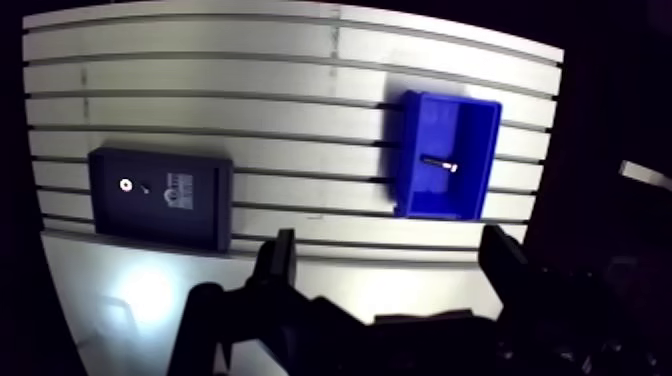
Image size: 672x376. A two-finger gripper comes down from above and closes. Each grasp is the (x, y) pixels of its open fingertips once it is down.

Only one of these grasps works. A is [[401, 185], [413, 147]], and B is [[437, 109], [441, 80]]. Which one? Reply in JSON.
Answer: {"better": "B", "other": "too_narrow"}

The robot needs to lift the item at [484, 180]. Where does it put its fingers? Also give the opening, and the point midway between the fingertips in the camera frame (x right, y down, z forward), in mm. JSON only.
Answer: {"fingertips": [[395, 148], [421, 157]], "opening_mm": 35, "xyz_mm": [104, -47, 450]}

